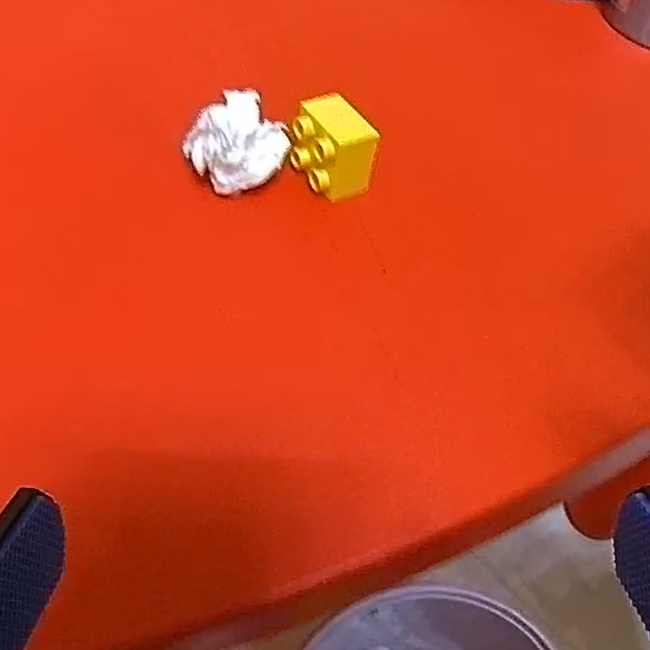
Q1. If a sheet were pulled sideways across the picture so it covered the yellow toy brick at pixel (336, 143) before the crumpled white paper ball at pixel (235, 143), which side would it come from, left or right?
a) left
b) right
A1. b

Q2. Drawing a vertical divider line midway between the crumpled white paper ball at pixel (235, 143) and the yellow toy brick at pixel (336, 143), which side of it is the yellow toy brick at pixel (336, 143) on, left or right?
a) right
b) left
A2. a

